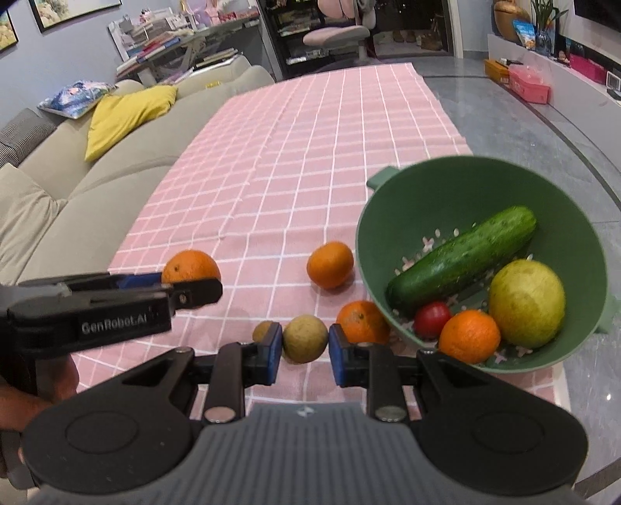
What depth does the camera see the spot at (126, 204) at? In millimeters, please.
approx. 571 mm
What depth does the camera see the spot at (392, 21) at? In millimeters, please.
approx. 2643 mm
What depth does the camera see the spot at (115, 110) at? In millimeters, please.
approx. 1016 mm
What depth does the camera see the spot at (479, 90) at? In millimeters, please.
approx. 1420 mm
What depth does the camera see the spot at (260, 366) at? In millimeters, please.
approx. 92 mm
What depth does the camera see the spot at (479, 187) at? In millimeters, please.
approx. 234 mm
